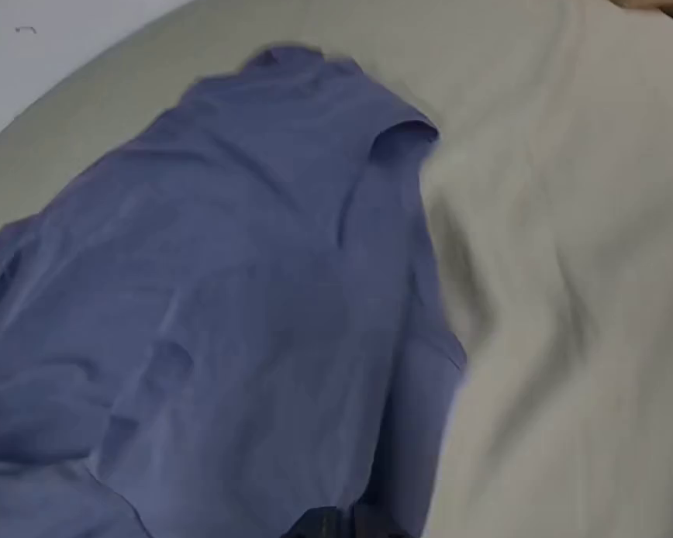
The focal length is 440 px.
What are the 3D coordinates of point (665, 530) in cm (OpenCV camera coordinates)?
(15.1, 11.2, 13.7)

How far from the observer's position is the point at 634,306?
0.201 meters

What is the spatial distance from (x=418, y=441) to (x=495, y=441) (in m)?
0.038

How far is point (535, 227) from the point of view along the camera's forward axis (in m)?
0.247

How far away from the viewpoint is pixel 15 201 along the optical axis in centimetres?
55.6

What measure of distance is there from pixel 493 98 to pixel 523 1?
0.646 feet

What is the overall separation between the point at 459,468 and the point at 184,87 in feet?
1.726

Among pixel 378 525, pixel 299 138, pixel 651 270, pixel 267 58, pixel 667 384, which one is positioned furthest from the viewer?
pixel 267 58

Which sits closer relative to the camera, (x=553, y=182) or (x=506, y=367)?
(x=506, y=367)

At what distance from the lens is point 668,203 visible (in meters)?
0.227

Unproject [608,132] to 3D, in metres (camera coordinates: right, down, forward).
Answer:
(0.192, -0.104, 0.270)

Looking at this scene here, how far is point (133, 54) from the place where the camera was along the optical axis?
707 millimetres

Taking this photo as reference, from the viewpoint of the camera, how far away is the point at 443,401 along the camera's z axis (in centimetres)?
20.2

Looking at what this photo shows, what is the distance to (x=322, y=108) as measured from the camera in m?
0.335

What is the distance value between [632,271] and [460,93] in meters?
0.199

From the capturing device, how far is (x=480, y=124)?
30.9 centimetres

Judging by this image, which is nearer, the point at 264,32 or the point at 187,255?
the point at 187,255

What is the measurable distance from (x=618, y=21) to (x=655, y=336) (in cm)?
35.1

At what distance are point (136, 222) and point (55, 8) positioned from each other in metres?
0.841

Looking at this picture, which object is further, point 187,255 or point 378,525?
point 187,255

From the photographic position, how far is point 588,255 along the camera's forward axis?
226 mm

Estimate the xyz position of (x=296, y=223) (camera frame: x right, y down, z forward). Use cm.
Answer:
(-2.4, -2.8, 26.8)

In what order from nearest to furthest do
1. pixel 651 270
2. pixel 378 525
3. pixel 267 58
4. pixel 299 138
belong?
pixel 378 525, pixel 651 270, pixel 299 138, pixel 267 58
